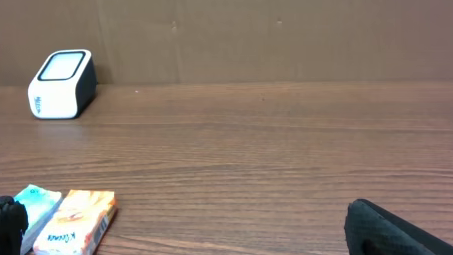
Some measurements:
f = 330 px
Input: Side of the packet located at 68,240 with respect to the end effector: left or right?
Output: Left
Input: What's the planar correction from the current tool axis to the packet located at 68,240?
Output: Left 4.4 in, down 6.6 in
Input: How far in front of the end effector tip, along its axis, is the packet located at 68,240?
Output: Approximately 5.4 in
